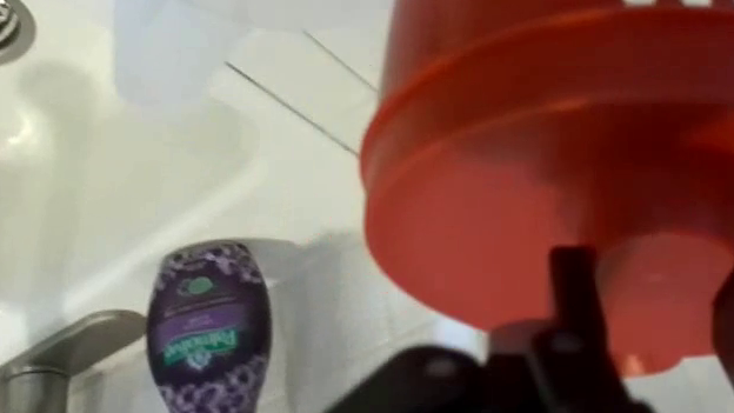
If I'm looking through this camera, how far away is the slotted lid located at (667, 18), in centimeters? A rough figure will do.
Approximately 13 centimeters.

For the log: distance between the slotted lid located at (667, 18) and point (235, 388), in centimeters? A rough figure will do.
Straight line: 62 centimeters.

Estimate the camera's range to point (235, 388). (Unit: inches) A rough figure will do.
Looks like 28 inches.

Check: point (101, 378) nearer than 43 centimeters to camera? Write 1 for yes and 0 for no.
0

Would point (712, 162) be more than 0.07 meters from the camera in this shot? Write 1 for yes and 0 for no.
1

